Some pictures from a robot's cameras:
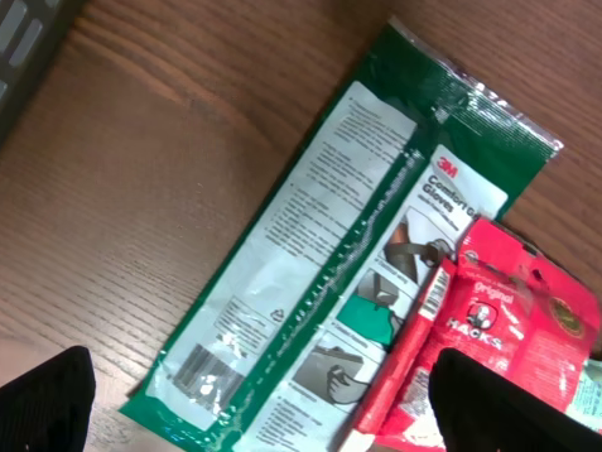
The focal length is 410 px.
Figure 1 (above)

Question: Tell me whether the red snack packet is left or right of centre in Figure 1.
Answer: right

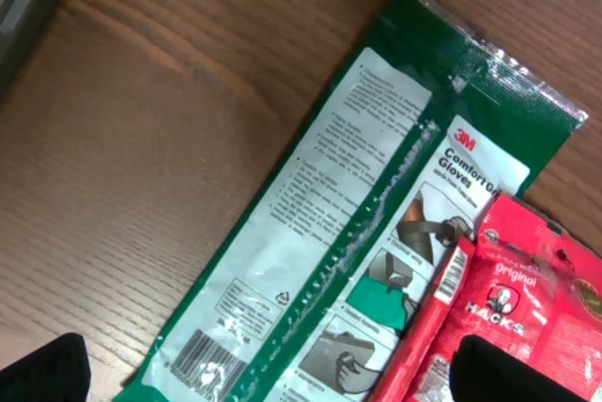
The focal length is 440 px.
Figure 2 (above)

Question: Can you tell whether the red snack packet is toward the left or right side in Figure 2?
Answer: right

